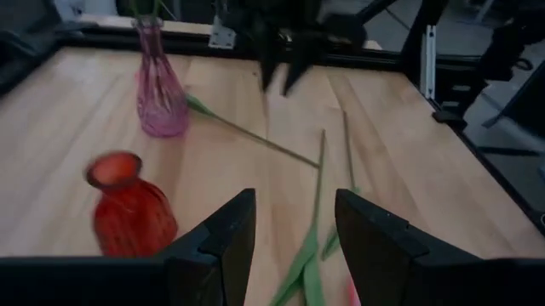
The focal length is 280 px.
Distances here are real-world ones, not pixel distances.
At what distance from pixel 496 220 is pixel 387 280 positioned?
0.386 meters

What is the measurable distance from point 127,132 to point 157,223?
0.659 ft

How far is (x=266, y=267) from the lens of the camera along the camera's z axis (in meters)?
0.272

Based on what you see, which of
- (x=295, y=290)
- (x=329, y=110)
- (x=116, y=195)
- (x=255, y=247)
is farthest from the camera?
(x=329, y=110)

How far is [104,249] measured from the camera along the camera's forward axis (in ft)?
0.761

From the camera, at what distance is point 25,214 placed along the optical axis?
28.1cm

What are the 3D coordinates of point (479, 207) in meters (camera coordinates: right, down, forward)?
(0.272, 0.070, 0.362)

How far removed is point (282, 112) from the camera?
0.466m

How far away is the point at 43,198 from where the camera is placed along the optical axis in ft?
0.973

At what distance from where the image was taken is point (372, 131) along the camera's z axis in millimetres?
458

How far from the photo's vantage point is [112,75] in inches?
19.11

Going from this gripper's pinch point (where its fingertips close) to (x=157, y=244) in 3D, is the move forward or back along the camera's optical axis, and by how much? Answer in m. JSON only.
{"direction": "forward", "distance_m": 0.141}

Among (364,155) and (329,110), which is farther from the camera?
(329,110)

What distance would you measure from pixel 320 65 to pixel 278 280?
1.594ft

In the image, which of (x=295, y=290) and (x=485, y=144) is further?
(x=485, y=144)

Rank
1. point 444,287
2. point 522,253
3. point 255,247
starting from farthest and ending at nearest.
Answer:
point 522,253 > point 255,247 > point 444,287

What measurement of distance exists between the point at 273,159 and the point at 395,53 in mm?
468

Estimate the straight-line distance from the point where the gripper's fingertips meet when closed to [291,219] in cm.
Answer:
21.3

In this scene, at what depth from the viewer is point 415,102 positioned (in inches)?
21.65

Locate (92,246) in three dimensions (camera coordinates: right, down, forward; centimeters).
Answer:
(-17.7, 8.9, 26.5)

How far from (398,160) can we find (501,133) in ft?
7.691

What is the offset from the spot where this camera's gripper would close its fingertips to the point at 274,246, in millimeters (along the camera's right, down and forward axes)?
(-10, 77, 179)

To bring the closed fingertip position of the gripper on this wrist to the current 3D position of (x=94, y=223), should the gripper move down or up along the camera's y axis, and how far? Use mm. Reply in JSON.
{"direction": "down", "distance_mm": 36}

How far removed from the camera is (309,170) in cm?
37.4

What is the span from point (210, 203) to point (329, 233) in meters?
0.140

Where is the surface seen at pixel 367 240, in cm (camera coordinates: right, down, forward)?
(2.6, 2.4, 7.7)

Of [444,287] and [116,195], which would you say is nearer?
[444,287]
